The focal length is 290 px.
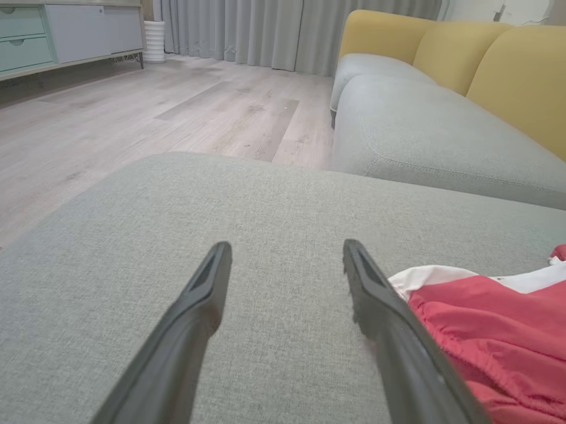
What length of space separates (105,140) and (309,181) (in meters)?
1.288

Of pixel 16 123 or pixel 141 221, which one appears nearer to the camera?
pixel 141 221

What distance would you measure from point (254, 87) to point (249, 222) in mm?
2552

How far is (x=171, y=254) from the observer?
0.827 ft

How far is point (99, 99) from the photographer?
1826 mm

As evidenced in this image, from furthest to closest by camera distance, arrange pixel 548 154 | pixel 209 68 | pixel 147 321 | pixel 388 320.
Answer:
1. pixel 209 68
2. pixel 548 154
3. pixel 147 321
4. pixel 388 320

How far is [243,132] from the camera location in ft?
5.222

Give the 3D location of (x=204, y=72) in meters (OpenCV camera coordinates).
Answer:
(-0.775, -1.392, 2.905)

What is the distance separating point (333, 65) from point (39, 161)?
325.3 cm

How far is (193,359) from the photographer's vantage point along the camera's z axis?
0.229 ft

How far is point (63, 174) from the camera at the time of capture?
1043 millimetres

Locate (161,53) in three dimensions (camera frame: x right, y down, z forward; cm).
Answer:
(-126.1, -165.0, 303.2)

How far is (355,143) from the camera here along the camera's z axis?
2.451 feet

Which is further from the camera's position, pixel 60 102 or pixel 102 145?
pixel 60 102

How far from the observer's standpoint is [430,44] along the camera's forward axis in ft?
7.033

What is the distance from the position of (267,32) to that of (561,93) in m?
3.291

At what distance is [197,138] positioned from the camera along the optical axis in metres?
1.457

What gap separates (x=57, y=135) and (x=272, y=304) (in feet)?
5.148

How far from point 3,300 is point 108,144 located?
1280 mm

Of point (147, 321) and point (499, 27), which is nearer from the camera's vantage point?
point (147, 321)

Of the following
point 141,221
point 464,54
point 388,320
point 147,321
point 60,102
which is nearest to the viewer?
point 388,320

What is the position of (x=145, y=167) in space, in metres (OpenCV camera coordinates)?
(-0.191, -0.062, 0.405)

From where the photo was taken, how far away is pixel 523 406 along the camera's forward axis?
0.150 meters
